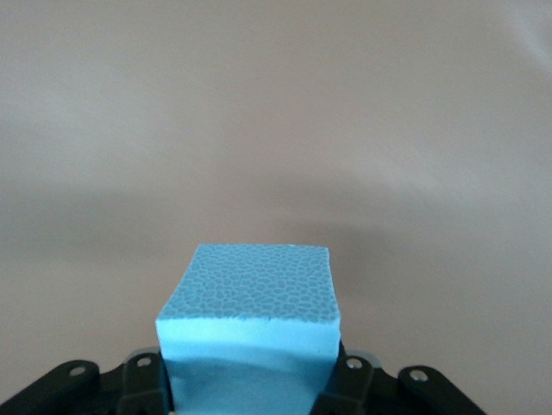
How far apart, point to point, are the surface at (444, 257) and the surface at (432, 69)? Answer: 20.2 centimetres
How far apart, point to point, are the surface at (351, 288) and the surface at (366, 206)? Answer: 9.2 centimetres
How far apart, point to point, are the surface at (440, 161) and the surface at (359, 276)? Answer: 15.1 centimetres
what depth is the surface at (432, 69) at Answer: 35.5 centimetres
Distance of the surface at (366, 206) from the lens? Answer: 36.6 centimetres
Please report the distance between the lens and the surface at (440, 161). Answer: 37.0 centimetres
Find the distance between the surface at (444, 257) and the camera. Answer: 38.5 centimetres
From where this photo was taken, how far away is the surface at (359, 276)? Answer: 37.6 centimetres
